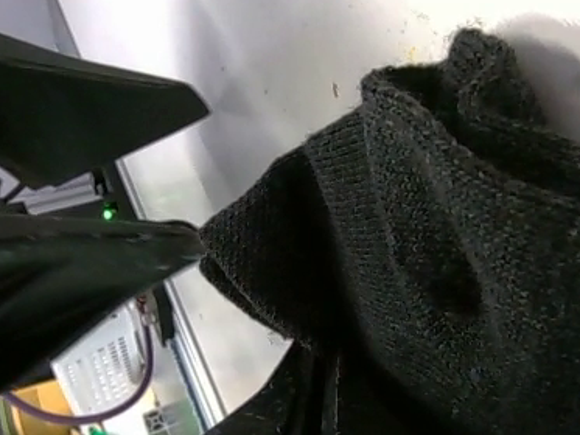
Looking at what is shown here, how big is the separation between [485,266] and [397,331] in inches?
1.24

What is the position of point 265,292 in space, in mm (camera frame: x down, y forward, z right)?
(16, 130, -5)

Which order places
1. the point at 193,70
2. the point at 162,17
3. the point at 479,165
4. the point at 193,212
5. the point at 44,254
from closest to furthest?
the point at 479,165, the point at 44,254, the point at 193,70, the point at 162,17, the point at 193,212

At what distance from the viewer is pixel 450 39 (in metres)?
0.086

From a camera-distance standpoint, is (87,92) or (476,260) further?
(87,92)

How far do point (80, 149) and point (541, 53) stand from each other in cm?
18.1

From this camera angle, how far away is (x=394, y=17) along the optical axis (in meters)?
0.099

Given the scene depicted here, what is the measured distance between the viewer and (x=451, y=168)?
0.256 feet

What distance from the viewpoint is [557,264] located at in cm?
6.9

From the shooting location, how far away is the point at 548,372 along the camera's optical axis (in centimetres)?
7.5

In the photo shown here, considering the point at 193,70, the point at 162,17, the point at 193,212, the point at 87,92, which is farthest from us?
the point at 193,212

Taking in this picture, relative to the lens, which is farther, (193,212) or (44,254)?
(193,212)

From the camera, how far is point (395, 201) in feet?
0.314

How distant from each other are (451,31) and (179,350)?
0.423 m

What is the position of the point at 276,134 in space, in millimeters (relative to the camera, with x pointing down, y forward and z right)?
(-22, 164, -3)

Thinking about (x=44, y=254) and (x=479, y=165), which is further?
(x=44, y=254)

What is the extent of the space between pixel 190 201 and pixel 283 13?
16.4cm

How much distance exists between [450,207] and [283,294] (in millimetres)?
56

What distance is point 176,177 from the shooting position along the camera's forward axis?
0.311 meters

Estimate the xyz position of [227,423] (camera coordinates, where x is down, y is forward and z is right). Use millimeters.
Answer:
(31, 90, -9)

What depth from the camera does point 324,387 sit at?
0.351 feet

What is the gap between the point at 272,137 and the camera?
0.549 ft

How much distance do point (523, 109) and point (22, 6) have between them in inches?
27.25
